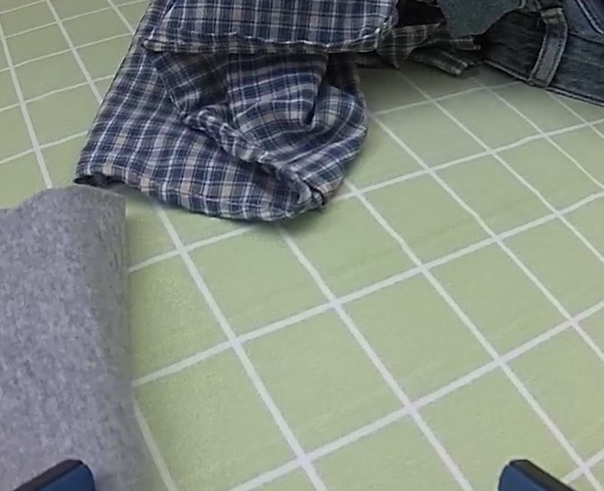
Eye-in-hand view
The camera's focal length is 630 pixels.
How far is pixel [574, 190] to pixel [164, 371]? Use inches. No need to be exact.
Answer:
8 inches
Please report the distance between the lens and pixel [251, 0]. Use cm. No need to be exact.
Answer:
26 centimeters
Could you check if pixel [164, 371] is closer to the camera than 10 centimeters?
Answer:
no
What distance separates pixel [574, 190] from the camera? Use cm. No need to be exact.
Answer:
27 centimeters
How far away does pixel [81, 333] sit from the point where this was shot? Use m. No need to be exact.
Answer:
0.18 meters
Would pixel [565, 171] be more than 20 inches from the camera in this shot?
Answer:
no
